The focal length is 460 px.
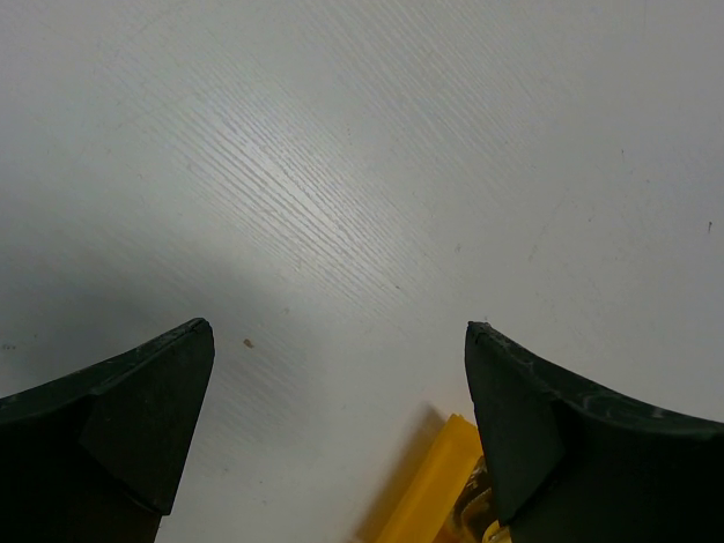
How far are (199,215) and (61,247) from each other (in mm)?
70

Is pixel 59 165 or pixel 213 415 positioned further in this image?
pixel 213 415

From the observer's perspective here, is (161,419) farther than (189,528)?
No

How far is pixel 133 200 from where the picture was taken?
9.41 inches

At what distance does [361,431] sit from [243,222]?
15.7 cm

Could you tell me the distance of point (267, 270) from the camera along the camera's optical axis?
0.27 m

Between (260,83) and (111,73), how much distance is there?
7.6cm

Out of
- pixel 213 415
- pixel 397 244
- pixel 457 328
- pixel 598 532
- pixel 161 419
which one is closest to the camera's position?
pixel 598 532

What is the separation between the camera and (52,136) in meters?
0.22

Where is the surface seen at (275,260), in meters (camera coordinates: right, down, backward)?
(-0.051, -0.006, -0.270)

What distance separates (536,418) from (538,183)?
10.87 inches

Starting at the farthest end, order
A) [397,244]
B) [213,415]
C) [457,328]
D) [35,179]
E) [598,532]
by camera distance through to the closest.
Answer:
[457,328] → [397,244] → [213,415] → [35,179] → [598,532]

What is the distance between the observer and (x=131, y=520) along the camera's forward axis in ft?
0.31

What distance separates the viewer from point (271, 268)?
0.27 m

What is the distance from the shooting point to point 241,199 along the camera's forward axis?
0.26 m

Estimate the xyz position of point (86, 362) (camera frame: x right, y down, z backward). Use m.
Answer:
(-0.148, 0.049, -0.238)

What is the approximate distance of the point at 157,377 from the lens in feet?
0.35

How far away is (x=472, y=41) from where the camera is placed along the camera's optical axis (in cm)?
30.1

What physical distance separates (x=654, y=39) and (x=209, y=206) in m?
0.36

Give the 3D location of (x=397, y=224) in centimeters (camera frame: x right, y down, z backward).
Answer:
(2.3, -3.0, -29.6)

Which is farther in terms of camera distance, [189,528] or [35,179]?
[189,528]

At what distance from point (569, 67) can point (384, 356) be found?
247mm

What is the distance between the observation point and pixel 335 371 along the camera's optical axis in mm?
291
